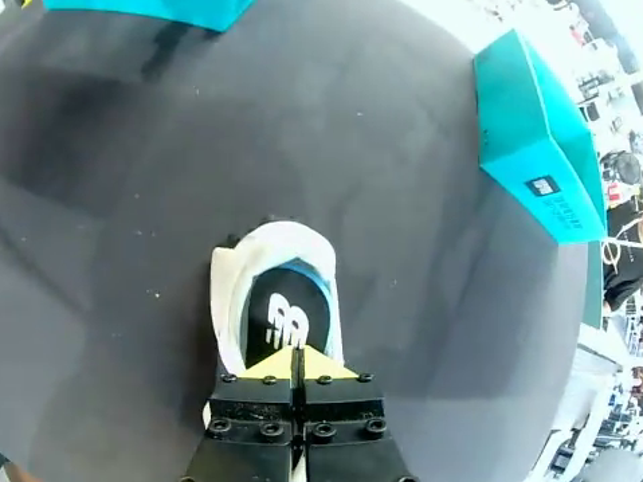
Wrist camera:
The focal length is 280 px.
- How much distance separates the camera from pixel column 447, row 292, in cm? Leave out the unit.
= 33.3
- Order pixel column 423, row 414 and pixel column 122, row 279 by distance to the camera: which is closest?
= pixel column 122, row 279
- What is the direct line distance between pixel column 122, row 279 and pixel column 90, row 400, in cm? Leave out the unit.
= 13.7
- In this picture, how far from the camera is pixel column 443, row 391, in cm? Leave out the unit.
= 32.0
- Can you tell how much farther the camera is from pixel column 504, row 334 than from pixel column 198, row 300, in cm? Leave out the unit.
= 14.6
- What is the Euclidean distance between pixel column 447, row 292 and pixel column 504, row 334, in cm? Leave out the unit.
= 17.1
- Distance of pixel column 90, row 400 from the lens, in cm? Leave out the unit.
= 17.4
